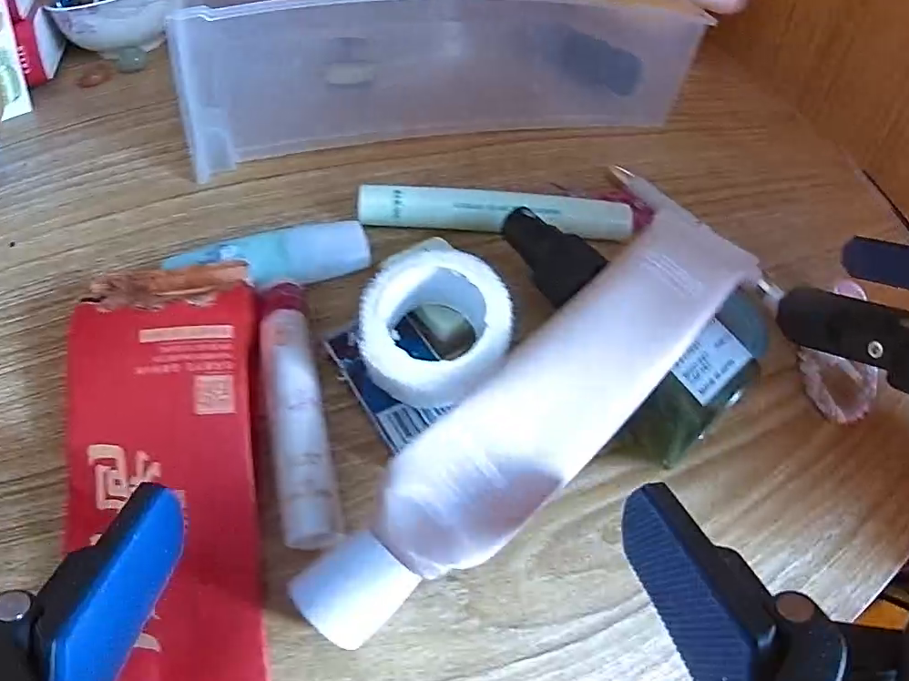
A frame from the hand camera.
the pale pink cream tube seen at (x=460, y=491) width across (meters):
0.030
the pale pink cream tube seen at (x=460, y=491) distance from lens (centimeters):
11.7
